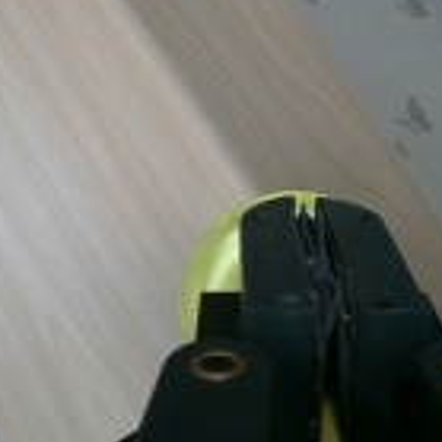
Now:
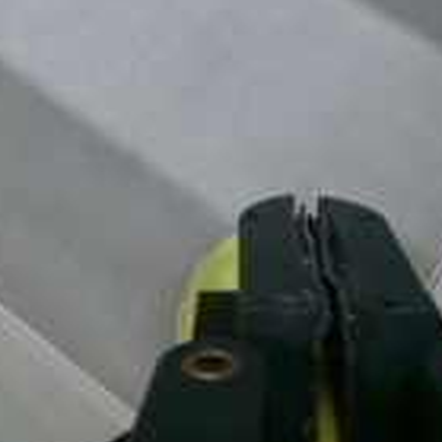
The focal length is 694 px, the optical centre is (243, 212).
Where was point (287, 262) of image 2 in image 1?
on the gripper
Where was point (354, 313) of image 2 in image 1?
on the gripper
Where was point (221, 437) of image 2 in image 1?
on the gripper
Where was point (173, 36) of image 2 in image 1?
out of view
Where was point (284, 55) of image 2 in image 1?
out of view
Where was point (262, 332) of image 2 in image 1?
on the gripper
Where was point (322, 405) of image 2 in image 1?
on the gripper
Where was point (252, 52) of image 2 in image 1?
out of view
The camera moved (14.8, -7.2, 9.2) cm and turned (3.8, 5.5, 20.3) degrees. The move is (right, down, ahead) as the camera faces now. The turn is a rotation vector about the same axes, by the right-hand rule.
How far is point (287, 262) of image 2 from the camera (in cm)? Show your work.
Same point in image 1: it moves with the camera, so can't triangulate
Depth by eye ~ 9.2 cm
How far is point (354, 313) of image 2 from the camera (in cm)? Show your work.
Same point in image 1: it moves with the camera, so can't triangulate
Depth by eye ~ 8.3 cm
